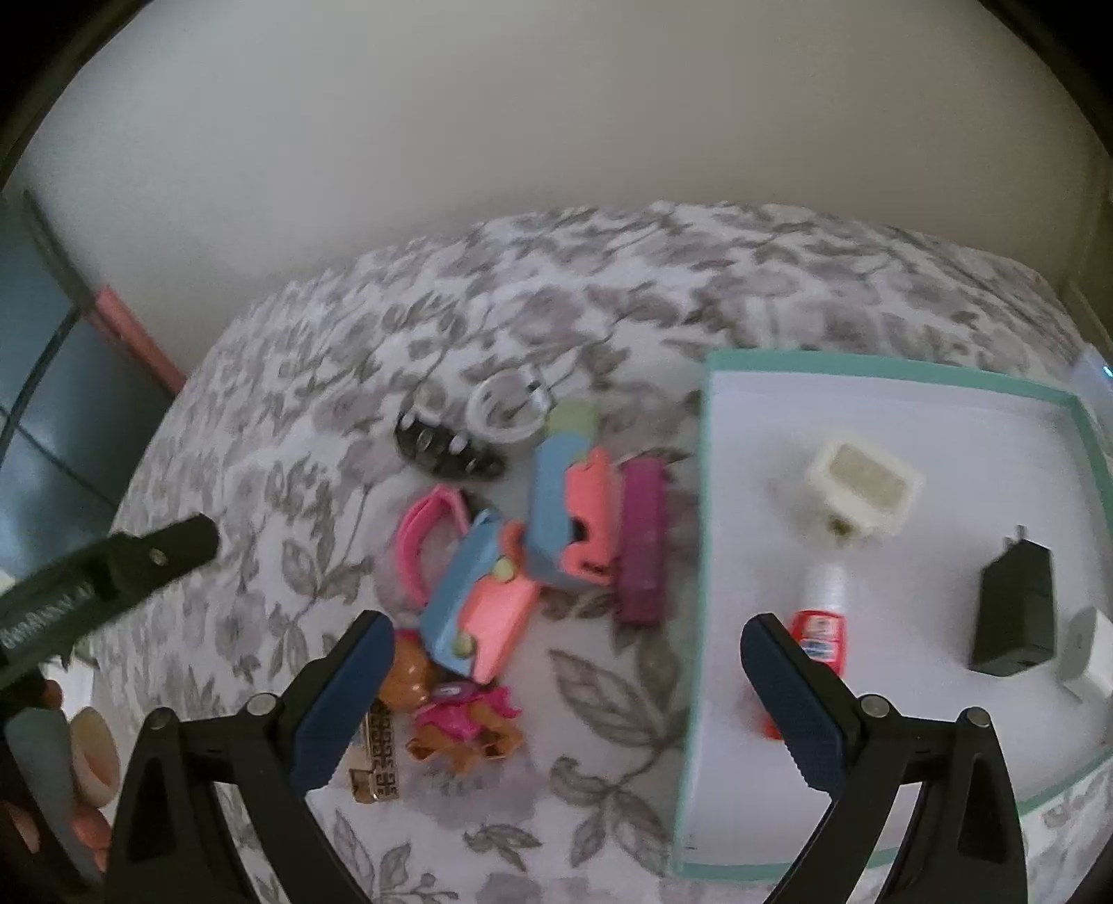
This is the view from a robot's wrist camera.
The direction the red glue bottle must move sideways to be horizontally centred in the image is left.
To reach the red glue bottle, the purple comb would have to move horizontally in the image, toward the right.
